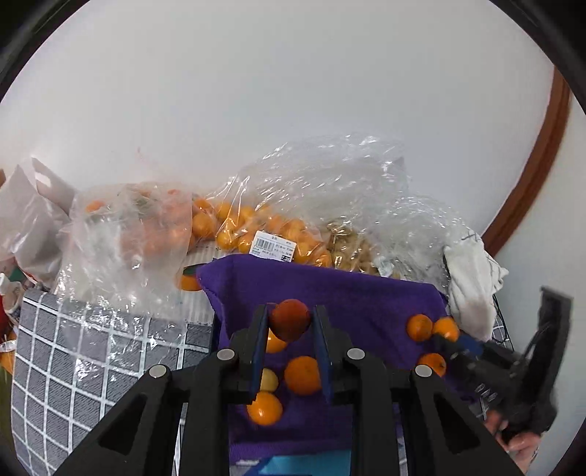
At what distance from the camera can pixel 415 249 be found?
1.265 ft

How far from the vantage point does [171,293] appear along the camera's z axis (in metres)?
0.233

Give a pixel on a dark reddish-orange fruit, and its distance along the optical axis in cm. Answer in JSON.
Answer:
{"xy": [290, 319], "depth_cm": 11.1}

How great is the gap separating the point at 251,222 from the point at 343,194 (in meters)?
0.148

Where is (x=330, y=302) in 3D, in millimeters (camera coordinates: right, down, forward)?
(54, 63, 286)

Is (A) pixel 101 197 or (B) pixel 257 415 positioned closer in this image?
(B) pixel 257 415

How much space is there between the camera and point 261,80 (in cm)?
23.7

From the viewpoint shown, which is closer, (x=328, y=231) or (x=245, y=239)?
(x=245, y=239)

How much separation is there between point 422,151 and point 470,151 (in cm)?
14.1

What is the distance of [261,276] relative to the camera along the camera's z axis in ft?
0.857

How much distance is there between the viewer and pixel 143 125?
0.817 ft

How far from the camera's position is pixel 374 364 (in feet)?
0.230

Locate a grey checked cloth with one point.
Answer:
(73, 366)

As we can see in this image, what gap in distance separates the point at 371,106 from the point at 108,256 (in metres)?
0.405

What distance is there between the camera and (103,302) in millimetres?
183

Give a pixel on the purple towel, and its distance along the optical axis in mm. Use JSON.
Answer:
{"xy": [348, 293], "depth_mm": 295}

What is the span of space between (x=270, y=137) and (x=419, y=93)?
0.852 ft

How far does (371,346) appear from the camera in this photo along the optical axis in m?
0.254

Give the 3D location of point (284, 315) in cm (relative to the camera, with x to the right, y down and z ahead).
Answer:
(-0.3, 3.1, 11.2)

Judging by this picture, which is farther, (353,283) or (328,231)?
(328,231)
